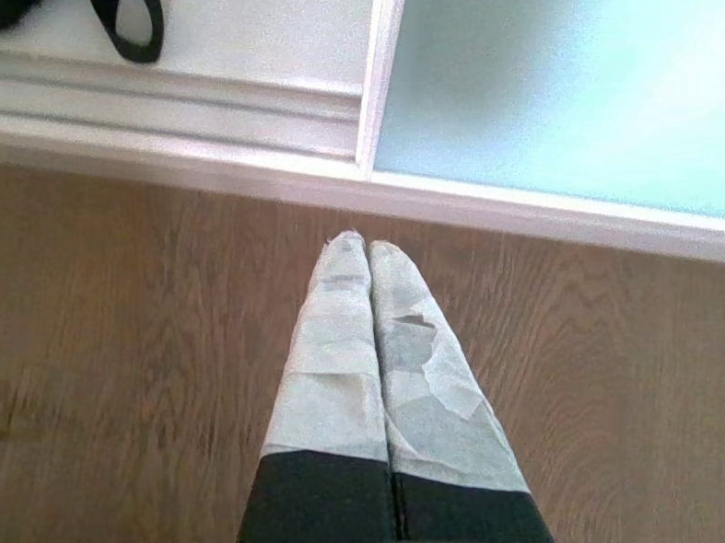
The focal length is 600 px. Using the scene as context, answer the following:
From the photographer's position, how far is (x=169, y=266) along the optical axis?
651 mm

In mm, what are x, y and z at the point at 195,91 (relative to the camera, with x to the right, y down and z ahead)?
(-179, -191, 619)

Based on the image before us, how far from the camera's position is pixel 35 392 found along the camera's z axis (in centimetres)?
60.8

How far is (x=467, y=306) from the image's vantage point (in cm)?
67.1

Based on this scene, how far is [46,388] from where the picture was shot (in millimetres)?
609

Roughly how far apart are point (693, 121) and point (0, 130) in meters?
0.642

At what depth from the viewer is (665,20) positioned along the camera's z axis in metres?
0.360

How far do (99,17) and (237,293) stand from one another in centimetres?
32.9

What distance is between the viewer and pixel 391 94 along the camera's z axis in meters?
0.466

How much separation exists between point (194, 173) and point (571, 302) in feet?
1.454

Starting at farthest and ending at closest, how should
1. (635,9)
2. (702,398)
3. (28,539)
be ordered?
1. (702,398)
2. (28,539)
3. (635,9)

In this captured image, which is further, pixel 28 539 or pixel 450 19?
pixel 28 539

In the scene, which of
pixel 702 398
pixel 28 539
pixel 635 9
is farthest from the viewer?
pixel 702 398

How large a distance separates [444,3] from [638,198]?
33.0 centimetres

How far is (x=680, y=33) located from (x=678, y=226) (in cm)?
30.6

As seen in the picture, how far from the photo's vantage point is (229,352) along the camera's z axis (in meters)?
0.635

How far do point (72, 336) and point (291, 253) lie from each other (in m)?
0.260

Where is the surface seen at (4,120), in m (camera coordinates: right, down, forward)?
(-0.383, -0.162, 0.598)

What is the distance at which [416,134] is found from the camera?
52.2cm

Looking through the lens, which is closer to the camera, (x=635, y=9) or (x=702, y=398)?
(x=635, y=9)

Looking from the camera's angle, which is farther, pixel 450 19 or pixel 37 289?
pixel 37 289

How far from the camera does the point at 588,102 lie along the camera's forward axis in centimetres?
44.6

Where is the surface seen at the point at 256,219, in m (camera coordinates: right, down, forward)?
(-0.123, -0.059, 0.671)
